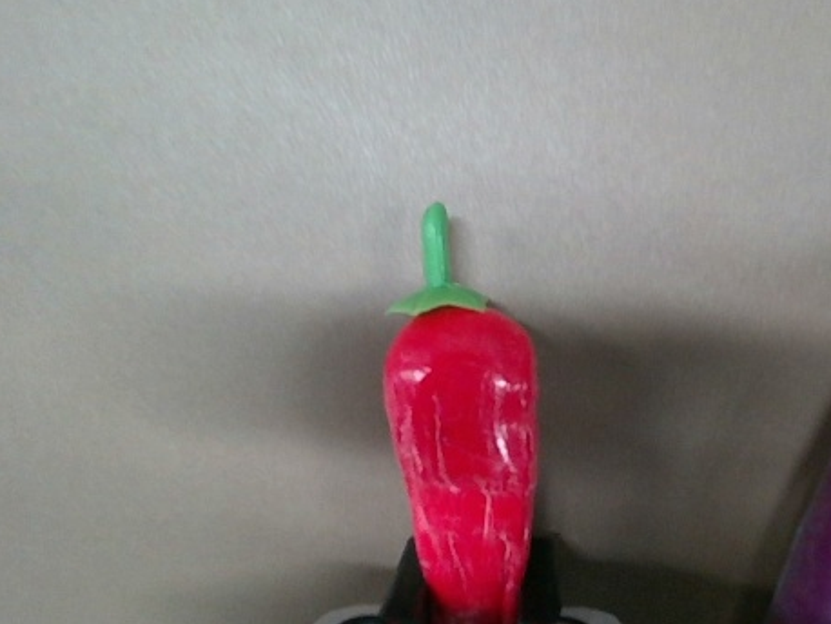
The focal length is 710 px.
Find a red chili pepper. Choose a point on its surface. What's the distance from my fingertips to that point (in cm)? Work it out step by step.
Where the fingertips would meet: pixel (478, 582), depth ≈ 16.4 cm
Red chili pepper: pixel (463, 367), depth ≈ 12.9 cm
Forward = object depth − fingertip depth = 12.9 − 16.4 = -3.5 cm
Right of the fingertips ≈ 0.0 cm
Down from the fingertips ≈ -5.3 cm
Straight-line distance = √(forward² + right² + down²) = √((-3.5)² + 0.0² + (-5.3)²) = 6.4 cm
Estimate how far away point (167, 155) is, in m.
0.147
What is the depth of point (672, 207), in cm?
15.4
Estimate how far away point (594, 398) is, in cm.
15.7
